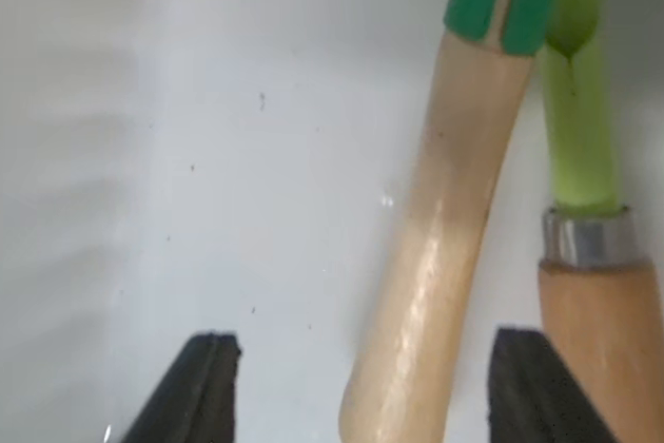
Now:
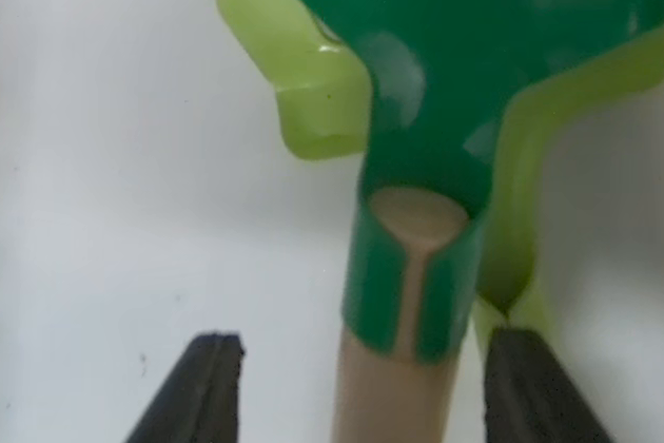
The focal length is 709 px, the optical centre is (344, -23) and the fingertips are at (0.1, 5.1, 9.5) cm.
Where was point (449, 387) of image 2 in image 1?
[518, 88]
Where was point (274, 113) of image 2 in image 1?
out of view
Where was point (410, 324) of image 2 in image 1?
[499, 21]
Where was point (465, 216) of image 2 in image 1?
out of view
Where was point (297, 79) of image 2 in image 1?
out of view
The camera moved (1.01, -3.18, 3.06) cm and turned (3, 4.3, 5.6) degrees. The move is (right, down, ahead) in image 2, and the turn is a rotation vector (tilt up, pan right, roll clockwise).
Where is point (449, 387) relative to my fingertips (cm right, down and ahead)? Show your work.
In image 1: (518, 88)
Lens distortion: small
With the camera's turn undone = (518, 88) rotated by (-3, -4.3, -5.6) degrees = (476, 109)
Parallax in y = 109 - 387 = -278 px
Pixels from centre = 109 - (-23) = 132 px
Depth = (focal length × move down - pixels from centre × move ahead) / parallax = (709 × (-3.18) - 132 × 3.06) / (-278) = (-2254.62 - 403.92) / (-278) = -2658.54 / (-278) = 9.6 cm
Right of the camera ≈ 1.4 cm
Down from the camera ≈ 5.1 cm
From the fingertips = (right, down, depth) - fingertips = (1.4, 5.1, 9.6) - (0.1, 5.1, 9.5) = (1.3, 0.0, 0.1) cm
Between the fingers? yes
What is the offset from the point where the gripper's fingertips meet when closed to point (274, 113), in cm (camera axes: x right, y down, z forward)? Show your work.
In image 1: out of view, so can't triangulate
Depth ≈ 14.3 cm
Right of the camera ≈ -1.4 cm
Down from the camera ≈ 2.5 cm
From the fingertips = (right, down, depth) - fingertips = (-1.4, 2.5, 14.3) - (0.1, 5.1, 9.5) = (-1.5, -2.6, 4.8) cm
Between the fingers? no
